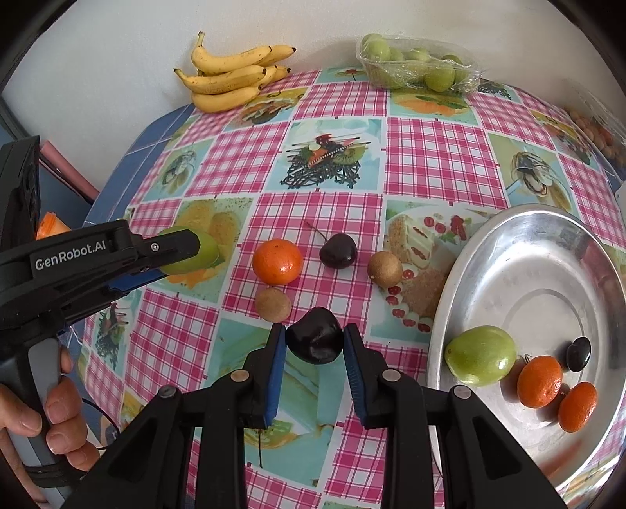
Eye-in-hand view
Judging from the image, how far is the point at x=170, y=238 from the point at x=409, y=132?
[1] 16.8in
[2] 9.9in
2
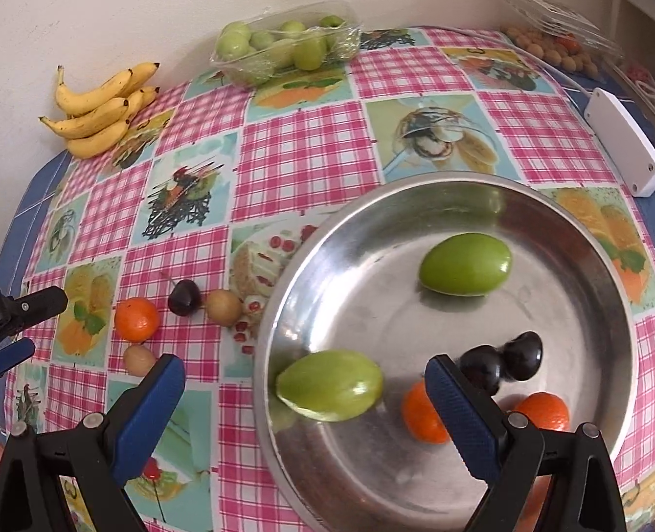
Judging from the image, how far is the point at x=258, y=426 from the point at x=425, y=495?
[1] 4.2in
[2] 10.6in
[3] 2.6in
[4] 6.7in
1
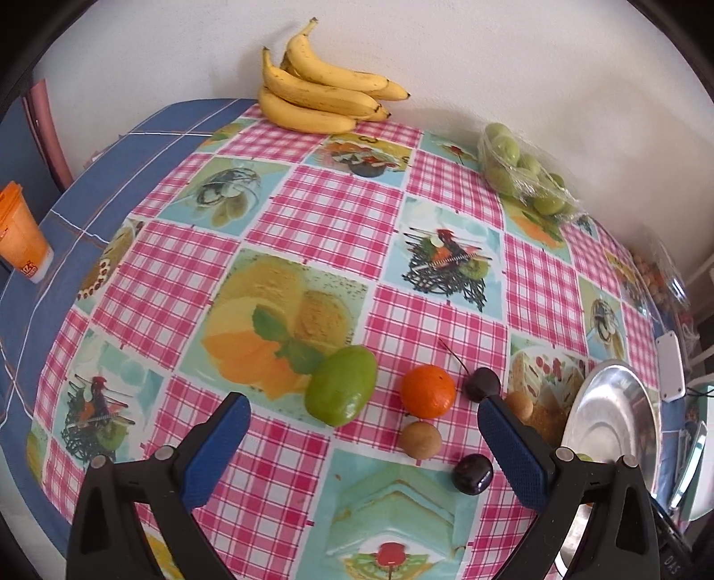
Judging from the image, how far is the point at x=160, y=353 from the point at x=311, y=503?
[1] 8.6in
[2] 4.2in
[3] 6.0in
3
